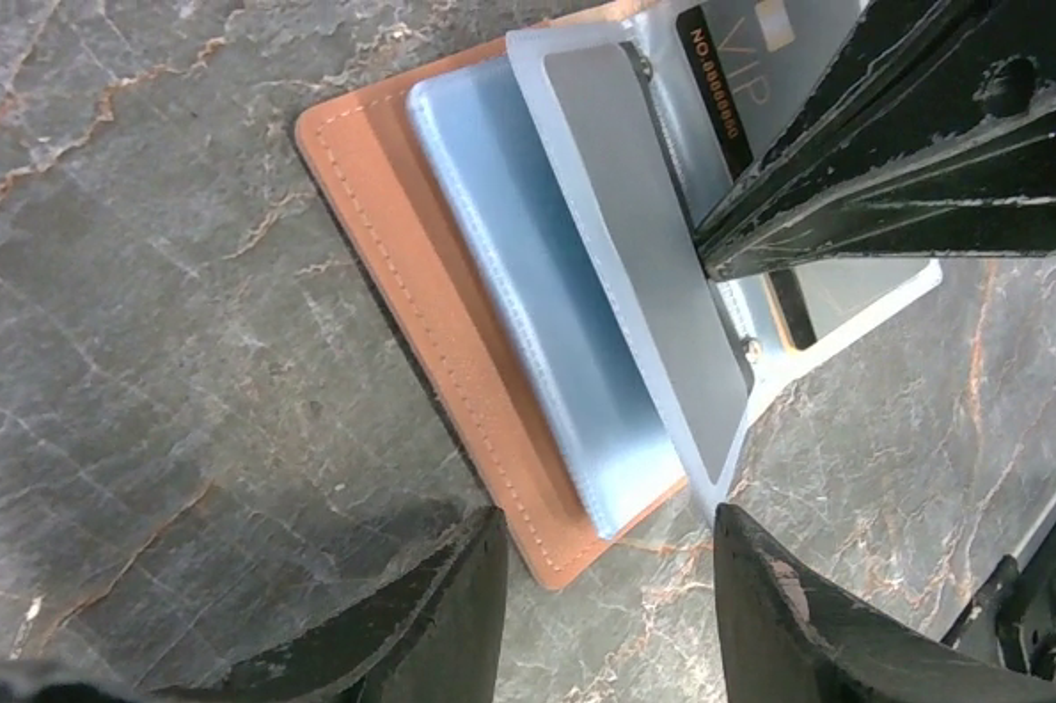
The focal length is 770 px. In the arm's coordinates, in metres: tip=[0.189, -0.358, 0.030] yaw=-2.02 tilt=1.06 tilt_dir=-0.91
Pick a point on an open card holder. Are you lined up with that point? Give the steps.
Open card holder: at (448, 338)
Where the gripper would land if lowered vertically: (554, 517)
Gap right in the picture ≈ -0.025 m
Gap up in the picture ≈ 0.037 m
Picture right, in the arm's axes = (cos(yaw), sin(yaw)) = (cos(-2.02), sin(-2.02)) = (-0.434, -0.901)
Picture up, in the arm's axes = (-sin(yaw), cos(yaw)) = (0.901, -0.434)
Move = gap right · picture right + gap up · picture up = -0.025 · (-0.434, -0.901) + 0.037 · (0.901, -0.434) = (0.044, 0.006) m
New position = tip + move = (0.189, -0.358) + (0.044, 0.006) = (0.233, -0.352) m
Distance to move = √(0.044² + 0.006²) = 0.044 m
Lined up (within 0.02 m)? 0.044 ≥ 0.02, so no
